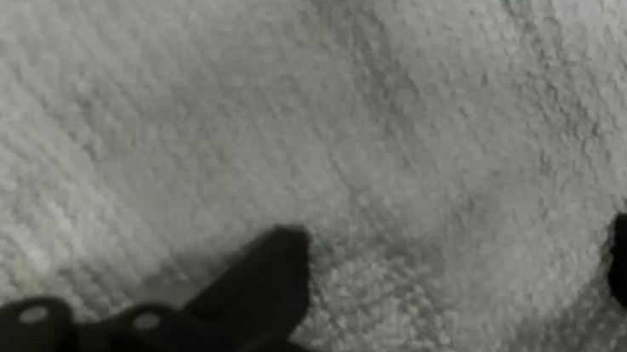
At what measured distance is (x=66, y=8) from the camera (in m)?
0.137

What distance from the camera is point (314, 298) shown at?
0.146 m

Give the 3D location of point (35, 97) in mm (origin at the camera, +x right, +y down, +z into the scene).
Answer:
(-60, -17, 136)

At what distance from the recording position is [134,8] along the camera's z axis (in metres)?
0.138

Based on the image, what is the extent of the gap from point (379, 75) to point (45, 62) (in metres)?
0.074

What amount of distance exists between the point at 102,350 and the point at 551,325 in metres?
0.103

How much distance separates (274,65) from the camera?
0.141m

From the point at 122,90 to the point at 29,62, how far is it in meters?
0.020

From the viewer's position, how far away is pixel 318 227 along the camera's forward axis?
144mm

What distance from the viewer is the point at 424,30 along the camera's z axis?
0.140 meters

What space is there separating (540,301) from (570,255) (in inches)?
0.52

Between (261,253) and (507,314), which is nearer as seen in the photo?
(261,253)

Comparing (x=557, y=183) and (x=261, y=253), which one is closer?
(x=261, y=253)

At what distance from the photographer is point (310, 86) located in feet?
0.466

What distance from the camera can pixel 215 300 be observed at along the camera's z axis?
119mm

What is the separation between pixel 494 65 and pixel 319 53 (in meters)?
0.041

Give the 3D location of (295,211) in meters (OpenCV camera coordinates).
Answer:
(-0.004, 0.008, 0.146)

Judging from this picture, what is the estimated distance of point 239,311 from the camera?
11.7cm

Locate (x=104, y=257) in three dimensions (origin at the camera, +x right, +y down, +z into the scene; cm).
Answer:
(-4.6, 1.8, 14.0)

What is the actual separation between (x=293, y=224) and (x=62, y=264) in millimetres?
51
